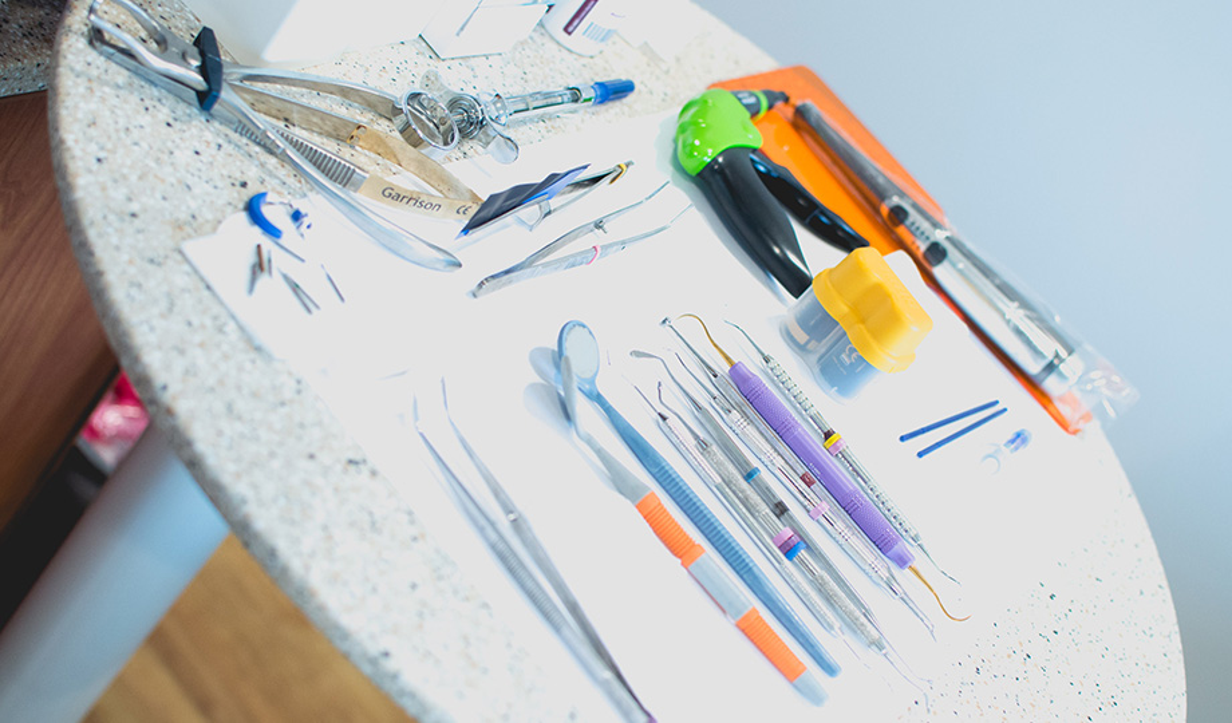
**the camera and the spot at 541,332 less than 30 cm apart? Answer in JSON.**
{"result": false}

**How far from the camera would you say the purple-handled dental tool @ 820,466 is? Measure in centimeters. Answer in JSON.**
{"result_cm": 39.4}

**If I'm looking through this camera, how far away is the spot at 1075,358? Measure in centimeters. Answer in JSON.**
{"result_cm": 53.9}

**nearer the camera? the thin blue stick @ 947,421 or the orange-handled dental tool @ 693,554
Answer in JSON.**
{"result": "orange-handled dental tool"}

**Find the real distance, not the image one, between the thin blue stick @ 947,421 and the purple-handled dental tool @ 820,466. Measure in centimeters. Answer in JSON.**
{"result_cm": 11.0}

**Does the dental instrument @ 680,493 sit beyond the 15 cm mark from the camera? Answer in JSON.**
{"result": true}

